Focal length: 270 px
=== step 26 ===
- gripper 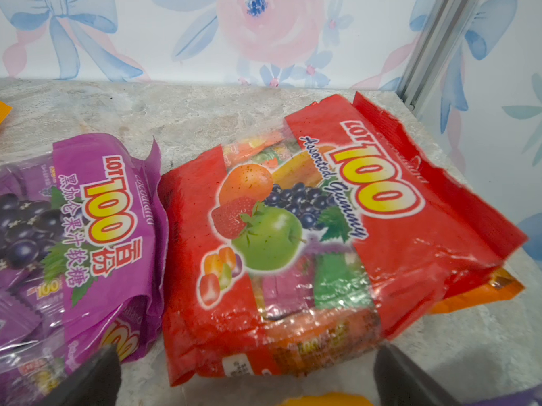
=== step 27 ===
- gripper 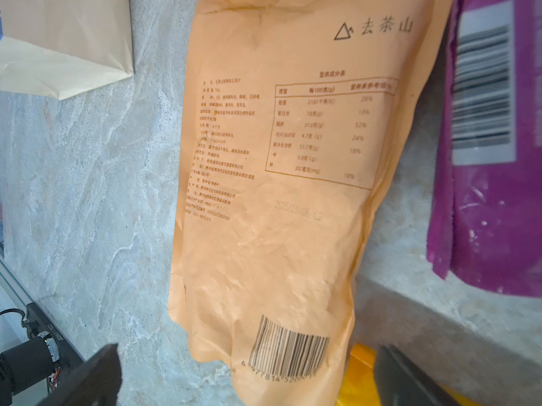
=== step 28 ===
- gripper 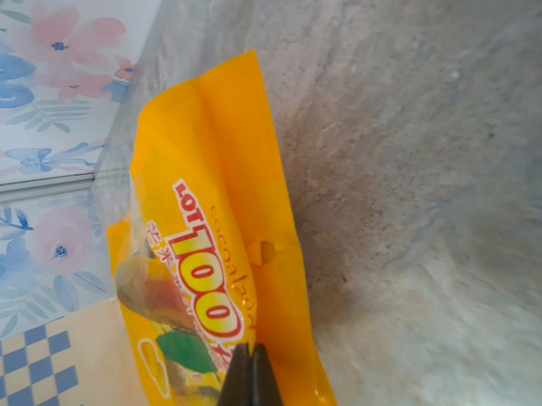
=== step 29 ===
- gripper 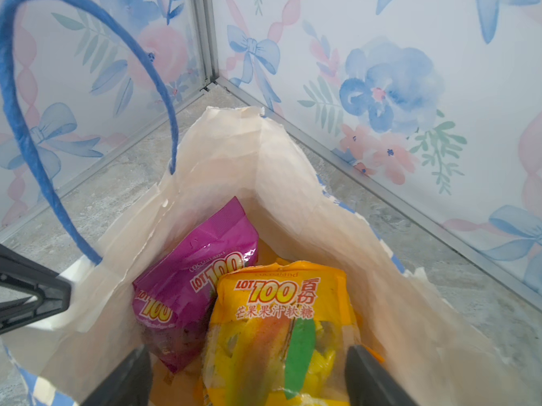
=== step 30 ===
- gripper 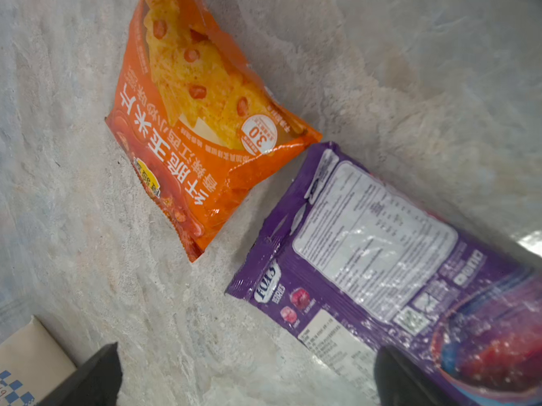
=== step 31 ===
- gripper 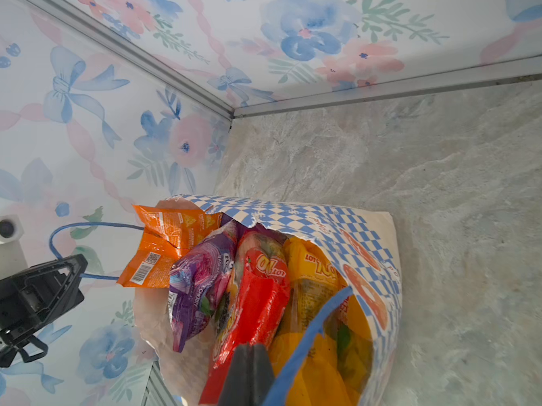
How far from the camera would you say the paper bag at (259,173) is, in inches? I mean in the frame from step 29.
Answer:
11.4 in
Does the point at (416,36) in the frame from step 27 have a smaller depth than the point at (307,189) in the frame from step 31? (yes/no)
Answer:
yes
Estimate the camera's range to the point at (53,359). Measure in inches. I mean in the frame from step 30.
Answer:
16.1 in
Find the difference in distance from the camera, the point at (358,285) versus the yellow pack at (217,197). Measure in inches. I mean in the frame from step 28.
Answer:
1.2 in
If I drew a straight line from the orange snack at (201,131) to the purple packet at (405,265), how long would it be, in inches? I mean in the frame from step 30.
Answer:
4.8 in
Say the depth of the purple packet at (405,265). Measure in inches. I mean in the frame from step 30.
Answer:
5.2 in
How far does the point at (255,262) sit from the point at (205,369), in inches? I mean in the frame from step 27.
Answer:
6.1 in
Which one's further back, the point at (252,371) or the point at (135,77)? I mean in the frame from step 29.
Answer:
the point at (135,77)
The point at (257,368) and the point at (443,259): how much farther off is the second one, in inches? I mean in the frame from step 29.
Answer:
10.0 in
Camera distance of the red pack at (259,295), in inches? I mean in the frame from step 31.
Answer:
8.6 in
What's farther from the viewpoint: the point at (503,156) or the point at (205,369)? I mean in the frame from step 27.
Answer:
the point at (205,369)
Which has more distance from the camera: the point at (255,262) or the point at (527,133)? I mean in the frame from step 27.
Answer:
the point at (255,262)
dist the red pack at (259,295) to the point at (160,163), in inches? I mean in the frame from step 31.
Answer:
23.6 in
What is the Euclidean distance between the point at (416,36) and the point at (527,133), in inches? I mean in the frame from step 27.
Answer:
2.6 in
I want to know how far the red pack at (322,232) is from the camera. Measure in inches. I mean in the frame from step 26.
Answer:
5.2 in
